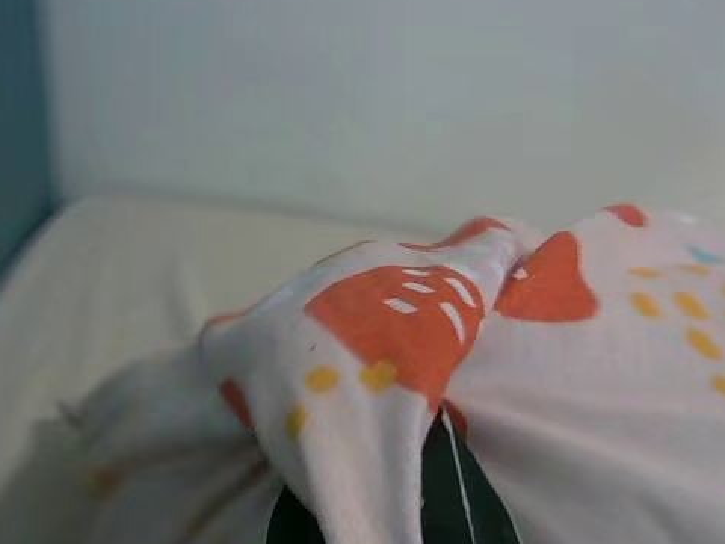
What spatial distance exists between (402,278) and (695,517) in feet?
0.20

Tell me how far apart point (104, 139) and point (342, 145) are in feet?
1.06

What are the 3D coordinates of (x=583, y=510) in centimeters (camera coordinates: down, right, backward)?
(3.7, 3.5, -9.7)

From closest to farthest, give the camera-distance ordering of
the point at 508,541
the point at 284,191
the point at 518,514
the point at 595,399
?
the point at 508,541 → the point at 518,514 → the point at 595,399 → the point at 284,191

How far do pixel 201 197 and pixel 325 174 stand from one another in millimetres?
185

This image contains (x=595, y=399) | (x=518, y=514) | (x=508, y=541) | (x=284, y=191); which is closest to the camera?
(x=508, y=541)

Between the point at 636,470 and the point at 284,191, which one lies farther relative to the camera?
the point at 284,191

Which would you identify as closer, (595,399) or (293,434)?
(293,434)

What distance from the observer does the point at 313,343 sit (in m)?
0.09

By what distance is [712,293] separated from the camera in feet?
0.54

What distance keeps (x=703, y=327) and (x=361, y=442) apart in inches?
4.35

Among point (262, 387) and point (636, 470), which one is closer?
point (262, 387)

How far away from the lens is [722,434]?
0.388ft

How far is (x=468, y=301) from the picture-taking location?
115 mm

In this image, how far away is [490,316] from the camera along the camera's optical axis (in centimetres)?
12.9

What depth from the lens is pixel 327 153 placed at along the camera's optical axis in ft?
2.85

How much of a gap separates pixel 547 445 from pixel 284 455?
5.1cm

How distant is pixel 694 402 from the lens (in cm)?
12.5

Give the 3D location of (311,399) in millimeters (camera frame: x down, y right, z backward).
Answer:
(16, -6, -78)

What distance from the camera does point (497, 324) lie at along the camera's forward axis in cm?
12.9

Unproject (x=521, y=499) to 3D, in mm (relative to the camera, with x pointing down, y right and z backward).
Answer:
(36, 25, -98)

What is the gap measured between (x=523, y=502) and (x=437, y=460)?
2.5 centimetres

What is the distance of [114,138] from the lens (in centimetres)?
83.7
